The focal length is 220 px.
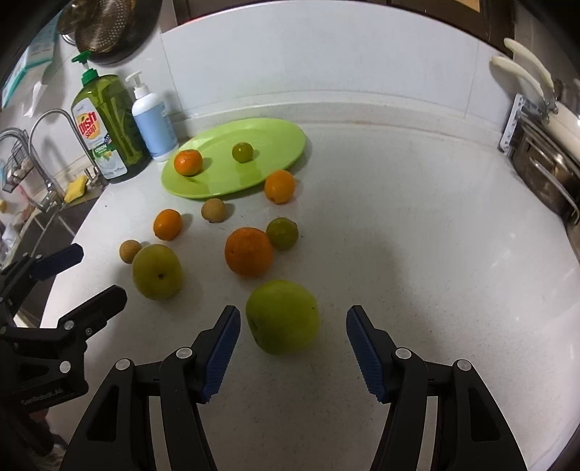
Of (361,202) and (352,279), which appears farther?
(361,202)

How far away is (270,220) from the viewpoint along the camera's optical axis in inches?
9.07

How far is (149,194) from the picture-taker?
29.0 cm

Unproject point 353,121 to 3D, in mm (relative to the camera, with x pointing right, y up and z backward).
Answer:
(114, 238, -358)

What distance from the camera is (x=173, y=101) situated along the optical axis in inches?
12.92

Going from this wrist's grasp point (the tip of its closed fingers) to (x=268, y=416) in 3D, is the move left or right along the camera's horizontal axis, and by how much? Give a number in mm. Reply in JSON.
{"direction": "left", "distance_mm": 18}

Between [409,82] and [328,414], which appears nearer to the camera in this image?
[328,414]

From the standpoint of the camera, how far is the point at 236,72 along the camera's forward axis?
0.968 feet

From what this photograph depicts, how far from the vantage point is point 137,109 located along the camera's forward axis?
0.251 meters

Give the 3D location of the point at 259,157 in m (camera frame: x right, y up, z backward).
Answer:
(-0.047, 0.130, -0.296)

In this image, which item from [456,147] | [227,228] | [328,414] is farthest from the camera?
[456,147]

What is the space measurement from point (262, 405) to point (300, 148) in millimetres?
284

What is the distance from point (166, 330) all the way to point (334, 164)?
0.276 metres

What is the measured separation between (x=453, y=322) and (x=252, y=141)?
362mm

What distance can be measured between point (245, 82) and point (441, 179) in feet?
1.184

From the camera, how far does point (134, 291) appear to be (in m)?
0.191

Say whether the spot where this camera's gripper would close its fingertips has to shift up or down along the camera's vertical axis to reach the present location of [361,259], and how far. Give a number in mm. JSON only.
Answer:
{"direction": "up", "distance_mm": 27}

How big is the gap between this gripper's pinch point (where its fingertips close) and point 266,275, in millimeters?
68

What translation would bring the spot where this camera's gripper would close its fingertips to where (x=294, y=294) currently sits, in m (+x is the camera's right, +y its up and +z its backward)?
(0.000, 0.009, -0.004)

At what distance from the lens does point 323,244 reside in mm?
207

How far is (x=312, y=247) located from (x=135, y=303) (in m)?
0.190

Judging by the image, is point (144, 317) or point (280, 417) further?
point (144, 317)

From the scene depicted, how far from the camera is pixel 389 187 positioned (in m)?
0.249

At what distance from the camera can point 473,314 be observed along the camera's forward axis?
148 mm

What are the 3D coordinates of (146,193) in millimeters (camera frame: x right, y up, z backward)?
(-234, 89, -295)

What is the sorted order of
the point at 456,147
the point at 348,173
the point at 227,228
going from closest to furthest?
the point at 227,228 < the point at 348,173 < the point at 456,147
